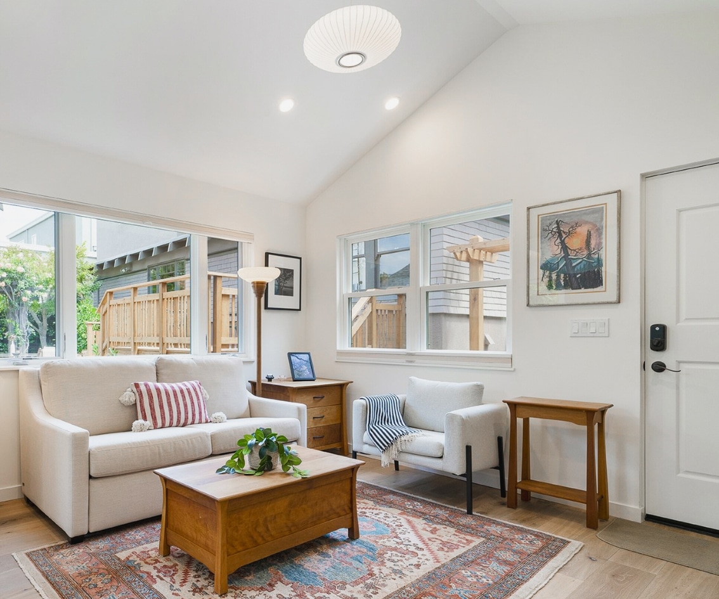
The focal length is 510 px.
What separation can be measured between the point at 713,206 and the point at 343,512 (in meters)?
2.52

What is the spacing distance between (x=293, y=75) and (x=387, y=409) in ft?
7.78

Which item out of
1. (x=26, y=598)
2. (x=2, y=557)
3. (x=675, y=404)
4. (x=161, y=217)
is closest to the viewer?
(x=26, y=598)

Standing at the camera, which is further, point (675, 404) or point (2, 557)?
point (675, 404)

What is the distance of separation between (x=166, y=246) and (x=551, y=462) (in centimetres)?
322

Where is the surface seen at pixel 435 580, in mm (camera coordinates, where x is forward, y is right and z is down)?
(2188, 328, 1207)

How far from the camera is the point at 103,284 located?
3.72m

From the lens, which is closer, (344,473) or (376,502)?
(344,473)

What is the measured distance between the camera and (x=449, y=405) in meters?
3.44

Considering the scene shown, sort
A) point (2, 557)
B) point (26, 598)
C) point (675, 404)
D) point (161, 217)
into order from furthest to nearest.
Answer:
point (161, 217)
point (675, 404)
point (2, 557)
point (26, 598)

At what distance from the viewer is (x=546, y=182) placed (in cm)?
330

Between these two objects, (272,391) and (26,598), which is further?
(272,391)

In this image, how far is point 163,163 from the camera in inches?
151

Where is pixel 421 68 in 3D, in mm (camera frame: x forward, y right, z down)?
(3641, 442, -1655)

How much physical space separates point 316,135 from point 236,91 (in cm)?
81

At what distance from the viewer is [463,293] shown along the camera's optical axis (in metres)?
3.87

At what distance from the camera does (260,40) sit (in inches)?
122

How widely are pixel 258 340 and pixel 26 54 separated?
254 centimetres

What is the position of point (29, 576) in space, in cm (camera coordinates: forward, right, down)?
(220, -142, 120)

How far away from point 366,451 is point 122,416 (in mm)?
1601

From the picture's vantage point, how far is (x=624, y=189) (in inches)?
117

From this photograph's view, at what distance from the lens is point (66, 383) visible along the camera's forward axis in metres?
3.09

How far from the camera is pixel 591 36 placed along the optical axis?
3.12m
